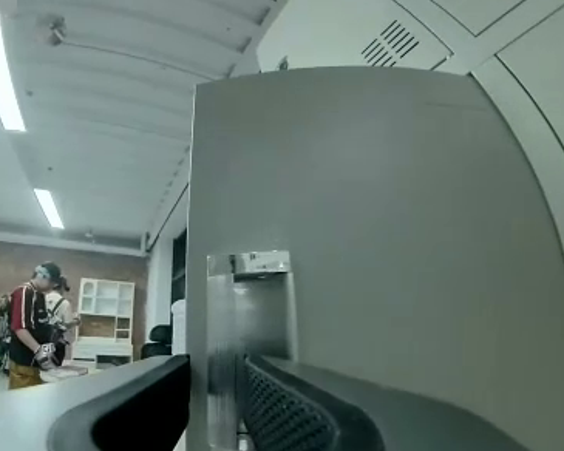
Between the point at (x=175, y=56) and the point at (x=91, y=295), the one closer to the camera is the point at (x=175, y=56).
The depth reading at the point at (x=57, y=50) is 0.9 m.
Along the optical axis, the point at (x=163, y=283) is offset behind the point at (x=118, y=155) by 1.4 m.
